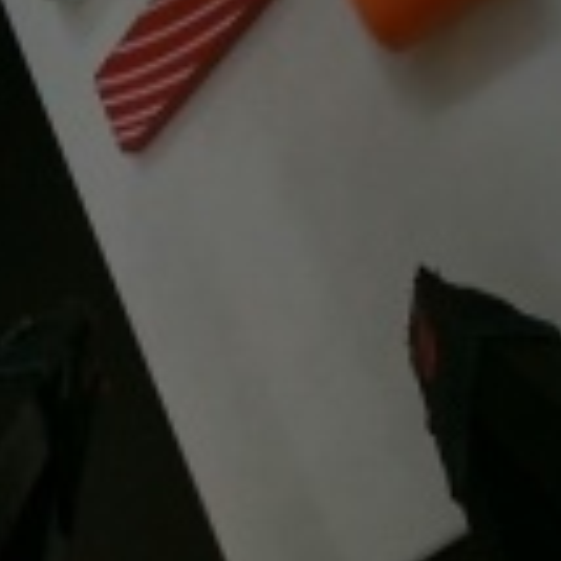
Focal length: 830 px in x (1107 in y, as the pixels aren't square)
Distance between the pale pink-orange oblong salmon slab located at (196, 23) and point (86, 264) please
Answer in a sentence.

The pale pink-orange oblong salmon slab located at (196, 23) and point (86, 264) are 9.3 cm apart.

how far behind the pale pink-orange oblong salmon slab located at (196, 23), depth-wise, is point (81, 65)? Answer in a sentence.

Along the optical axis, point (81, 65) lies beyond the pale pink-orange oblong salmon slab located at (196, 23) by 4.3 cm.

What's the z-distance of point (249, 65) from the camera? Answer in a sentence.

Point (249, 65) is at a depth of 27.9 cm.

